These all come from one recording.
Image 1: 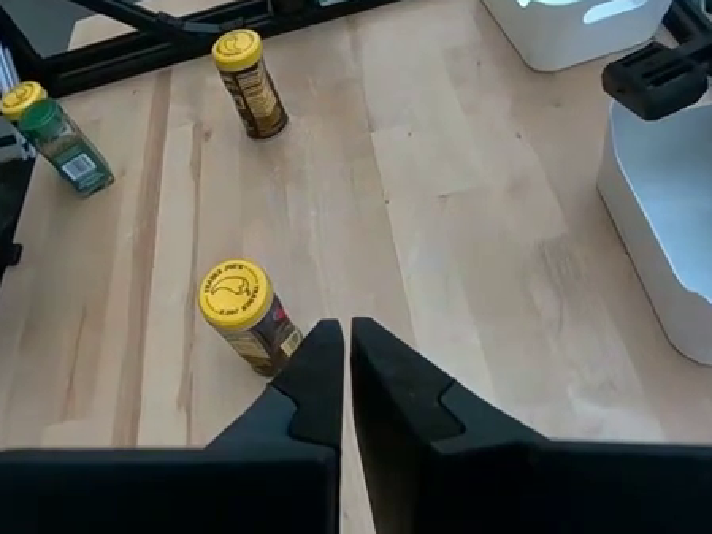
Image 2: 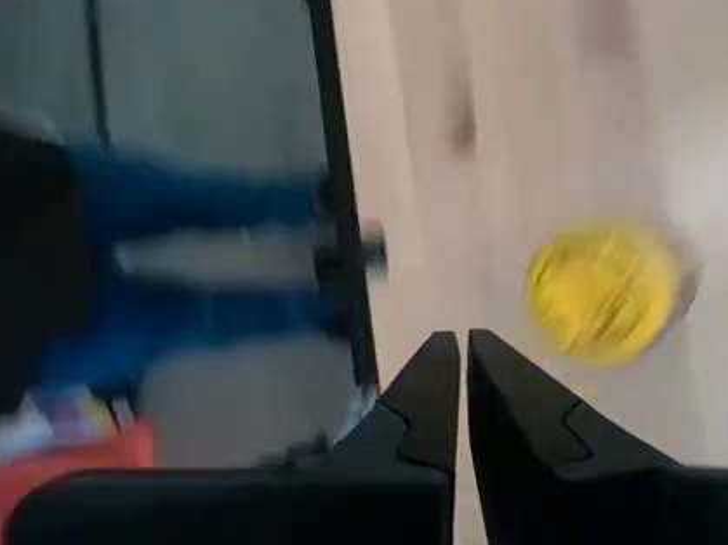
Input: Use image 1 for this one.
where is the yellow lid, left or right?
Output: left
